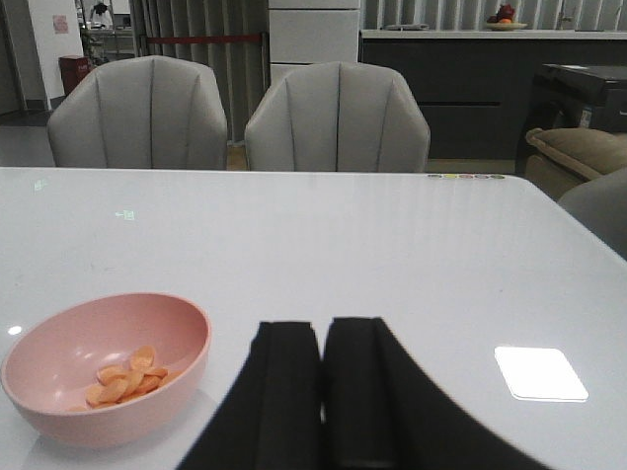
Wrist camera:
The depth gap between the surface at (x=215, y=367) and the farther surface at (x=392, y=315) is 75 millimeters.
Between the surface at (x=181, y=222) and the surface at (x=422, y=417), the object deeper in the scene is the surface at (x=181, y=222).
Of the pair the surface at (x=283, y=99) and the surface at (x=53, y=199), the one farther out is the surface at (x=283, y=99).
The surface at (x=377, y=406) appears at a camera distance of 90 millimeters.
distance from the surface at (x=377, y=406) to the surface at (x=422, y=417) is roughly 14 millimeters
